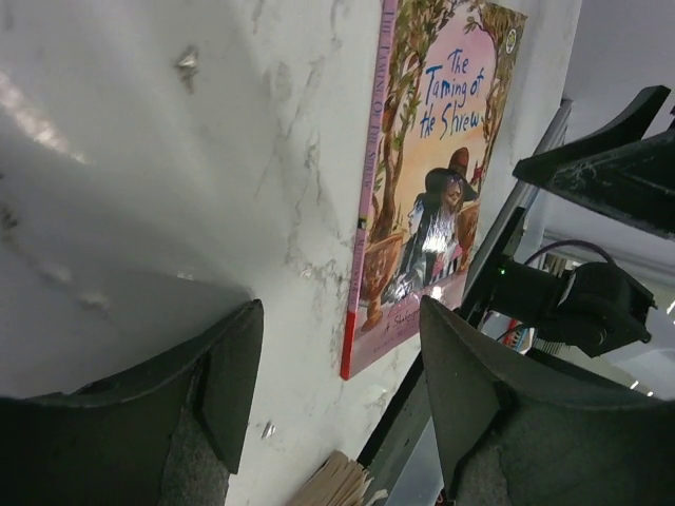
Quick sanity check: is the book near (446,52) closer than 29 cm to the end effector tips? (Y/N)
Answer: Y.
